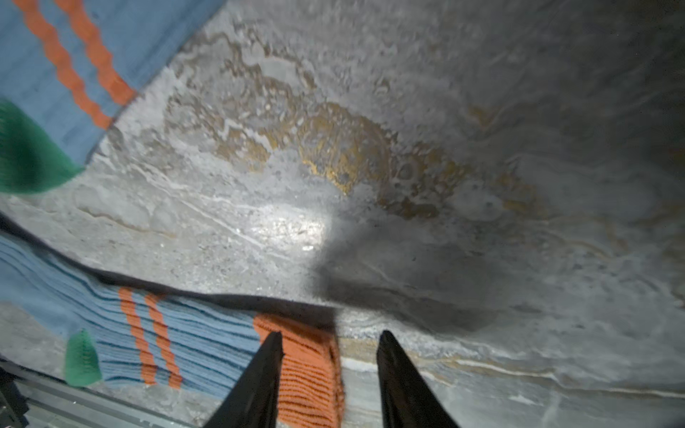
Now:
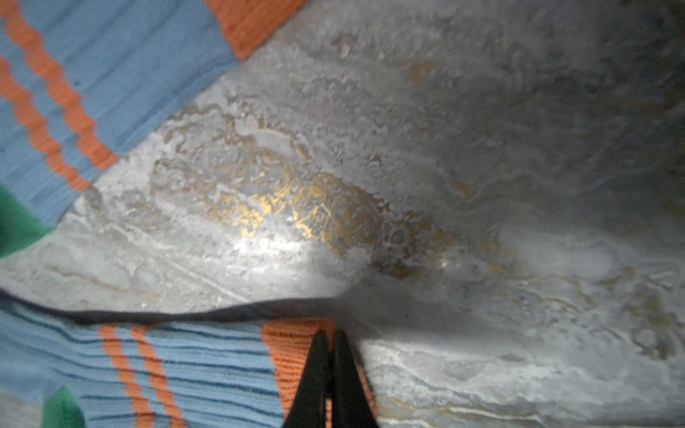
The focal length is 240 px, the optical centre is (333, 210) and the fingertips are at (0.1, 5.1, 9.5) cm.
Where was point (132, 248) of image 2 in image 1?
[151, 188]
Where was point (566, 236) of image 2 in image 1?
[598, 167]
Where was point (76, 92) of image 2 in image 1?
[95, 25]
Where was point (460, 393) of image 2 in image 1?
[468, 344]
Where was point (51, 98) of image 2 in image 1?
[74, 33]
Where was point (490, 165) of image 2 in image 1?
[511, 85]
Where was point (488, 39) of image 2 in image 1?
out of view
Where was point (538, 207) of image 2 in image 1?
[565, 133]
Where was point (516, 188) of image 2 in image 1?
[540, 112]
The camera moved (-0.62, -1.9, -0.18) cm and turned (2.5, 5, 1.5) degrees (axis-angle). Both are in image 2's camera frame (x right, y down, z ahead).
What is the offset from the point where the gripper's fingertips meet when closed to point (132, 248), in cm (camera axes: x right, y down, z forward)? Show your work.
Same point in image 1: (151, 188)
Lens distortion: small, but non-square pixels can throw off triangulation
Depth by eye ~ 11.0 cm
Right of the camera = (x - centre x) * depth / focal length = (132 - 333) * 11.0 / 240 = -9.2 cm
Down from the camera = (y - centre y) * depth / focal length = (248 - 210) * 11.0 / 240 = 1.7 cm
From the fingertips = (right, down, depth) - fingertips = (-9.2, 1.7, 11.0) - (0.1, 5.1, 9.5) = (-9.3, -3.4, 1.5) cm
If I closed now, would that point be between the fingertips? no
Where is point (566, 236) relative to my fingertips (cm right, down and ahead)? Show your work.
Same point in image 1: (598, 167)
Lens distortion: small
Corrected for the turn = (598, 167) rotated by (-2.5, -5, -1.5) degrees = (553, 175)
Shift in y = 175 - 236 = -61 px
Pixels from centre = 175 - 210 = -35 px
Depth = (focal length * move down - pixels from centre * move ahead) / shift = (240 * (-1.9) - (-35) * (-0.18)) / (-61) = (-456 - 6.3) / (-61) = -462.3 / (-61) = 7.6 cm
Right of the camera = (x - centre x) * depth / focal length = (566 - 333) * 7.6 / 240 = 7.4 cm
Down from the camera = (y - centre y) * depth / focal length = (236 - 210) * 7.6 / 240 = 0.8 cm
From the fingertips = (right, down, depth) - fingertips = (7.4, 0.8, 7.6) - (0.1, 5.1, 9.5) = (7.3, -4.3, -1.9) cm
If I closed now, would that point be between the fingertips? no
